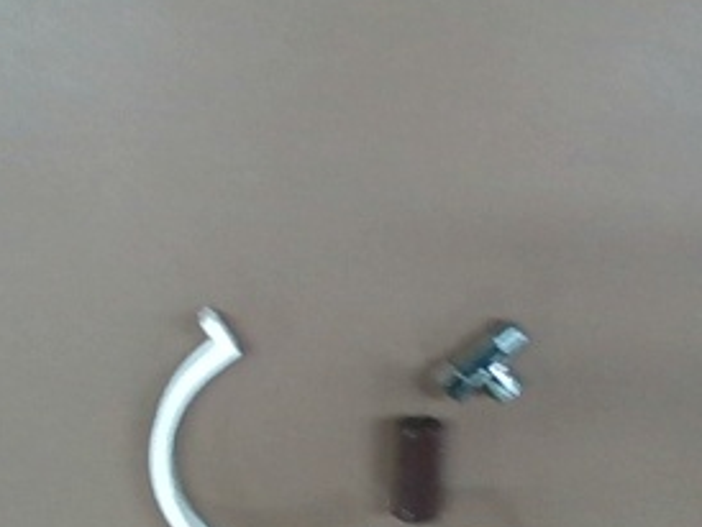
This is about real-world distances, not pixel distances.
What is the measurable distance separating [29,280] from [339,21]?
23.5 cm

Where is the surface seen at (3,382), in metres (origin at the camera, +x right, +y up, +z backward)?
(-0.203, -0.070, -0.599)

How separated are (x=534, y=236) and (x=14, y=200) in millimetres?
308

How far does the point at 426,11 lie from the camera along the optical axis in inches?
23.09

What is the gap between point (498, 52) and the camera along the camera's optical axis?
1.947 feet

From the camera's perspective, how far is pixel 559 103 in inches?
23.70

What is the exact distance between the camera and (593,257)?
61.8 cm

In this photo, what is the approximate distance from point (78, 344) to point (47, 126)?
0.128 meters

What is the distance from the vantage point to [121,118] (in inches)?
22.89

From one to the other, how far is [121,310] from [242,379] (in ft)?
0.270

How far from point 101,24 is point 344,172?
161 mm

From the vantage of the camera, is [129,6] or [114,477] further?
[114,477]

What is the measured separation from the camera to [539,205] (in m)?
0.611

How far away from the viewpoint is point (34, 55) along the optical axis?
22.53 inches

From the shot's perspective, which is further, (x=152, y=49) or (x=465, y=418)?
(x=465, y=418)

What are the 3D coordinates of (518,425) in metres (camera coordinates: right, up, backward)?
(0.108, -0.104, -0.631)

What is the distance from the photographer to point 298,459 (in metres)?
0.622

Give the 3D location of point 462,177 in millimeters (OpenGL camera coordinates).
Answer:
(69, 52, -604)

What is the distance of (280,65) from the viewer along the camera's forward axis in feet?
1.917

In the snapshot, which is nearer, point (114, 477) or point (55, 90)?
point (55, 90)

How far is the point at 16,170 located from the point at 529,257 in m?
0.307
